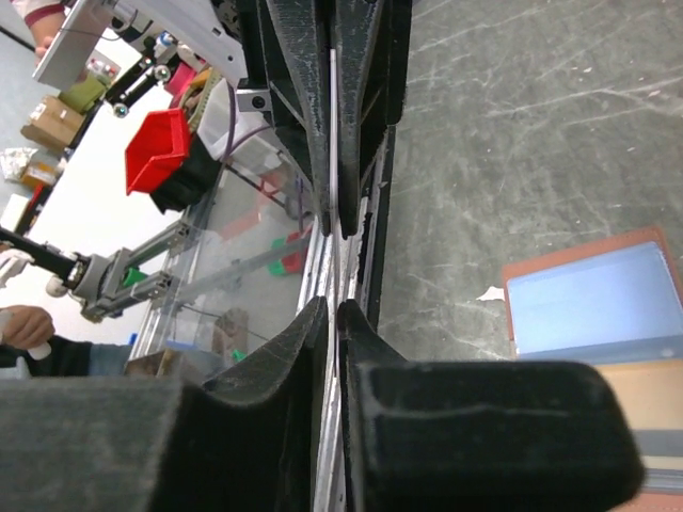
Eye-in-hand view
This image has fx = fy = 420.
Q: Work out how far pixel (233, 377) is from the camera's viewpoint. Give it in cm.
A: 7.9cm
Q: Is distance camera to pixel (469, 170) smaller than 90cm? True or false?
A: true
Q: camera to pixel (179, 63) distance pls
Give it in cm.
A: 139.4cm
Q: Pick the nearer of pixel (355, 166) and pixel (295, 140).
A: pixel (355, 166)
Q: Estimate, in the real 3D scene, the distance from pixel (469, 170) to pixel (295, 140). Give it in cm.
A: 26.3cm
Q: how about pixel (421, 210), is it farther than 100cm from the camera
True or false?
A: false
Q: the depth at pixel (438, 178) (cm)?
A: 42.7cm
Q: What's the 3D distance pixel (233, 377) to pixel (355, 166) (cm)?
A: 8.0cm
